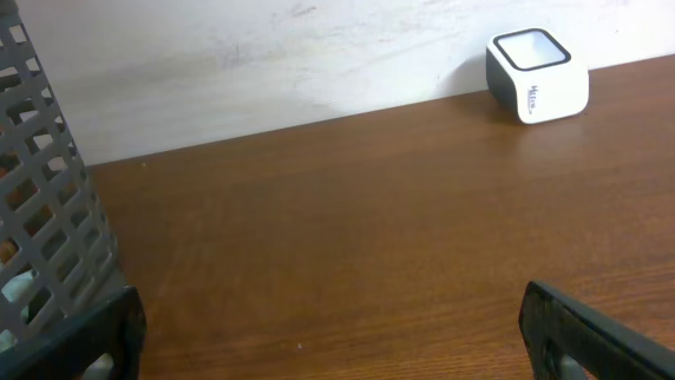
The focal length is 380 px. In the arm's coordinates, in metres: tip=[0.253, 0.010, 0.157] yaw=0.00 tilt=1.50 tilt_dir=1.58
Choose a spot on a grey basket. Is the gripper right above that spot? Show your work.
Grey basket: pixel (28, 203)
Going straight down, the gripper lands: below the image
Error right in the image ≈ -0.214 m
Error up in the image ≈ 0.142 m
Image right, in the arm's axes = (cos(yaw), sin(yaw)) = (cos(0.00), sin(0.00)) = (1.000, 0.000)
Image up, in the arm's axes = (-sin(yaw), cos(yaw)) = (0.000, 1.000)
Move = error right × image right + error up × image up = -0.214 × (1.000, 0.000) + 0.142 × (0.000, 1.000) = (-0.214, 0.142) m
New position = tip + move = (0.253, 0.010) + (-0.214, 0.142) = (0.039, 0.152) m
Distance to move = √((-0.214)² + 0.142²) = 0.257 m
Lined up (within 0.02 m)? 0.257 ≥ 0.02, so no
